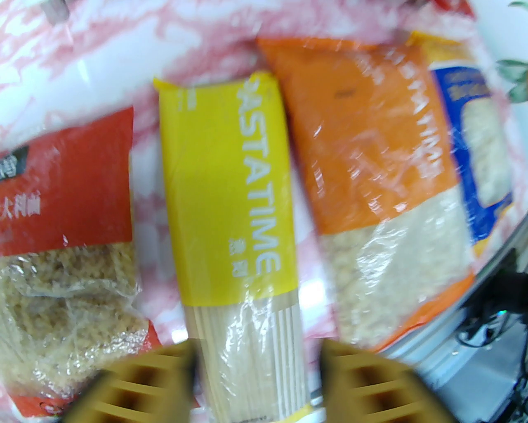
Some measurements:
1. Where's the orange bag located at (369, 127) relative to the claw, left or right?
right
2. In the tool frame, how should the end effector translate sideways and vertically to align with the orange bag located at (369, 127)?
right 0.09 metres, up 0.06 metres
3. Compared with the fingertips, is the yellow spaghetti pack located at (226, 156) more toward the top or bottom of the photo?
top
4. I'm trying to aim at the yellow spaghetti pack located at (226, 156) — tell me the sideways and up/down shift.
left 0.01 metres, up 0.04 metres
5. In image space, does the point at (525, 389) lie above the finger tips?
no
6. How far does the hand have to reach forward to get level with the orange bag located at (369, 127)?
approx. 0.11 metres
